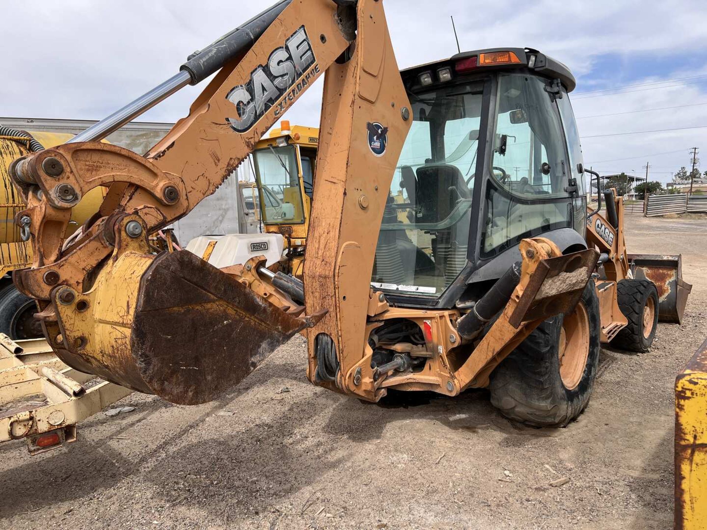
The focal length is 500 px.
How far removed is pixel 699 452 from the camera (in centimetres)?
160

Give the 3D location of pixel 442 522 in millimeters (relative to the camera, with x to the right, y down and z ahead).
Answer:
(434, 1257, 2447)

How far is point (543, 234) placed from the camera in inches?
135

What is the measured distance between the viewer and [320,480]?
9.33ft

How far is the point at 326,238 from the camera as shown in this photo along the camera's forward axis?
8.78 feet

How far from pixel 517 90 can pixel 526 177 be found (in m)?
0.57

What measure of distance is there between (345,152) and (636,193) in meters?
53.7

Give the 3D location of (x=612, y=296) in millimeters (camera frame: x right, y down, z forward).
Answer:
(2485, 299, 4816)

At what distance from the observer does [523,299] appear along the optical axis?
8.25 ft

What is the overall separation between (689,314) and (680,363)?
2.31 meters

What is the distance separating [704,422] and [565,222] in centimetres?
236

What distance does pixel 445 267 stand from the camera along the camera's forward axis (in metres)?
3.19

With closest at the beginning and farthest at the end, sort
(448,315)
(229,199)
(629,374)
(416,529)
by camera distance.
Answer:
1. (416,529)
2. (448,315)
3. (629,374)
4. (229,199)

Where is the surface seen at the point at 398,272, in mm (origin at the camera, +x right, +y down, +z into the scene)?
(299, 50, 3328)

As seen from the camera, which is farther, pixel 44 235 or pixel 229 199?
pixel 229 199

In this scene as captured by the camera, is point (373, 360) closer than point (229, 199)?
Yes

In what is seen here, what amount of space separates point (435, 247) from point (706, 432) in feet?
6.14

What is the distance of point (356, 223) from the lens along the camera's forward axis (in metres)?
2.73

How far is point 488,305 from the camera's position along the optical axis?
8.98ft

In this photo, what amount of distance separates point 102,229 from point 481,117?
7.46 ft

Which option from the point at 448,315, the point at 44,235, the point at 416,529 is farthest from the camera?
the point at 448,315

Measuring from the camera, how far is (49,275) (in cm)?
194

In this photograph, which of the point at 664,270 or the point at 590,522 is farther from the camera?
the point at 664,270
